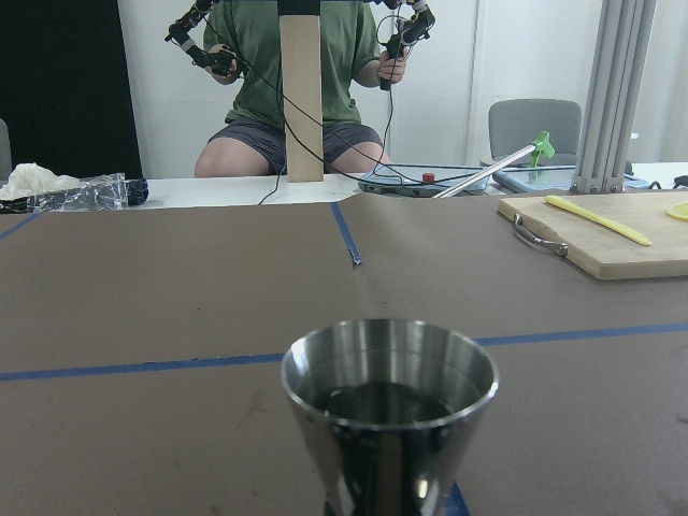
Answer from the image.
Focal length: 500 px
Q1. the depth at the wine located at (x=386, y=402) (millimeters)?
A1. 209 millimeters

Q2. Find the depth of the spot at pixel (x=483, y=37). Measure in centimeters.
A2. 254.6 centimeters

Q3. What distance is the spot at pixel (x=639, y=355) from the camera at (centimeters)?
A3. 34.2 centimeters

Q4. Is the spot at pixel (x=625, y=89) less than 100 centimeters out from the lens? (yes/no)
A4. Yes

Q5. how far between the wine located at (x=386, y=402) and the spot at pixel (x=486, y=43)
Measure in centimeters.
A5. 272.1 centimeters

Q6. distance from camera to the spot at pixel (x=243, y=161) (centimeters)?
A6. 145.6 centimeters

